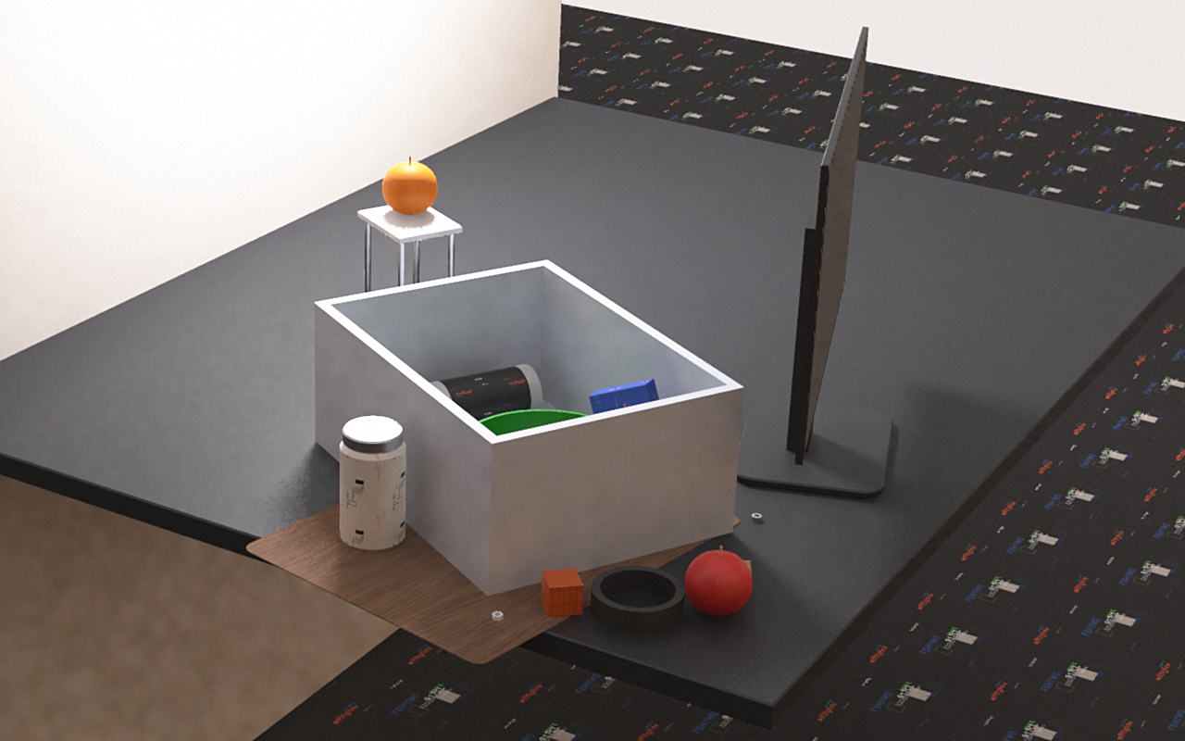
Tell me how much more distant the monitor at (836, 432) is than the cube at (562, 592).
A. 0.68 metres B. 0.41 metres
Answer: B
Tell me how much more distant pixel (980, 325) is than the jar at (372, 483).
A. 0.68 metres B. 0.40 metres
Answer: A
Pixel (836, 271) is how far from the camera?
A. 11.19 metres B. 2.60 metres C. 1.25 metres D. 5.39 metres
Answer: B
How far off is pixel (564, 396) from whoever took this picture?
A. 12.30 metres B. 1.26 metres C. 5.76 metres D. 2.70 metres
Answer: D
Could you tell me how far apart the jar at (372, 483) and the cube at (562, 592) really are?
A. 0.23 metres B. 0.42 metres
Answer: A
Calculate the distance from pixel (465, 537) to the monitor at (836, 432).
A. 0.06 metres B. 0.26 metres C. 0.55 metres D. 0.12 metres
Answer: C
